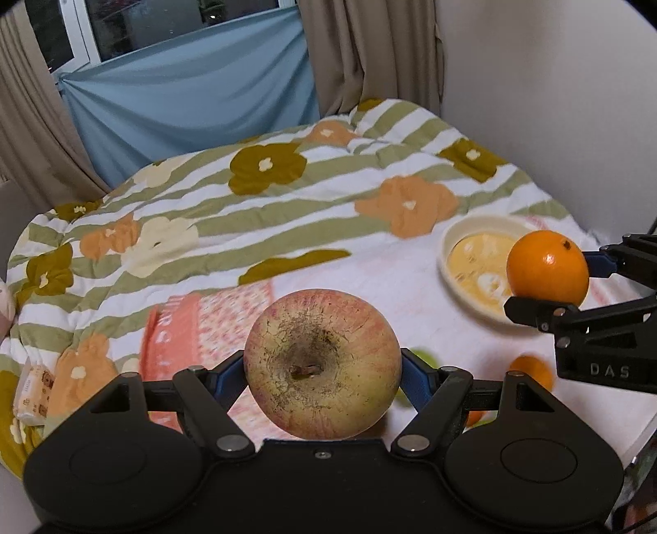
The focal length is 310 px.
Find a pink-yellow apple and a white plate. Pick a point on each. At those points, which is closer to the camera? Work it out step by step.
Pink-yellow apple: pixel (322, 356), depth ~ 11.9 cm
White plate: pixel (514, 226), depth ~ 40.1 cm
Comparison: 11.9 < 40.1
Closer: pink-yellow apple
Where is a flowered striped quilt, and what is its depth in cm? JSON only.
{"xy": [265, 206], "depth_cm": 82.1}
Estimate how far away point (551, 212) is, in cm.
65.5
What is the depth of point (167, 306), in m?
0.42
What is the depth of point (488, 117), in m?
1.03
